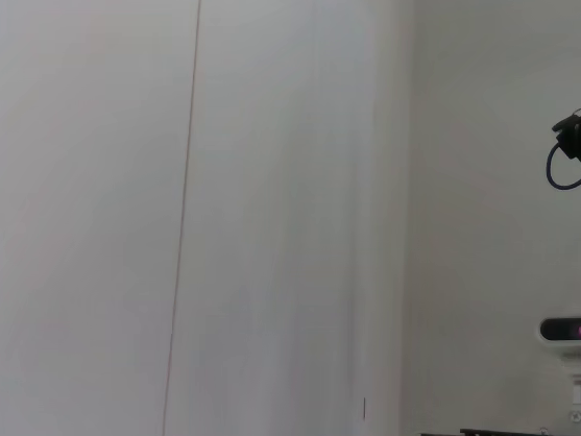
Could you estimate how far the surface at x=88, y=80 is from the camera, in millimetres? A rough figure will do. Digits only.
537
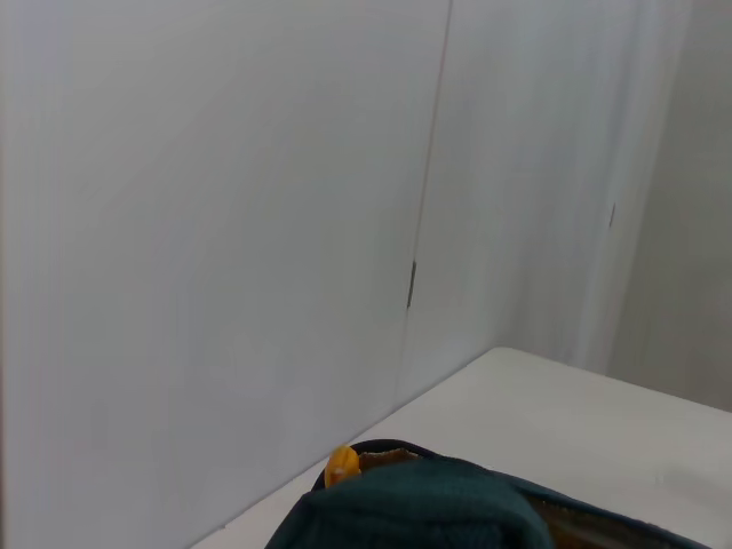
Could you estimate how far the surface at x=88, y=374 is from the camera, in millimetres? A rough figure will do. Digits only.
331
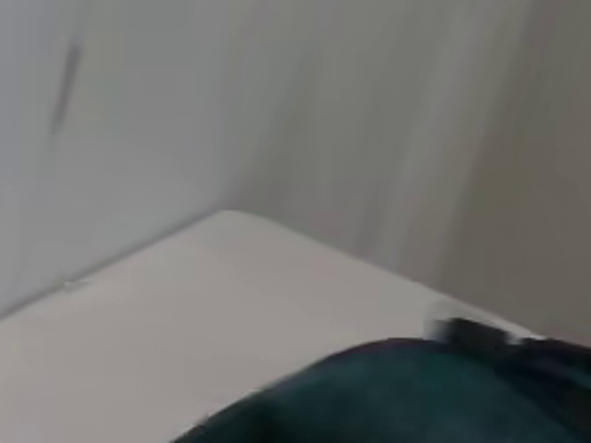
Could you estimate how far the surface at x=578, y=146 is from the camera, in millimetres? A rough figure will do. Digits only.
1602
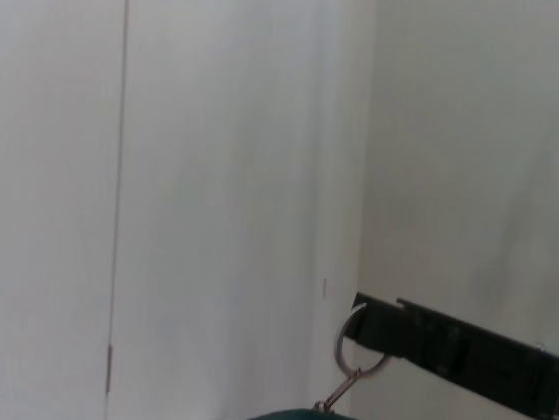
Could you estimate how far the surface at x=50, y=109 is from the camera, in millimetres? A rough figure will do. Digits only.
449
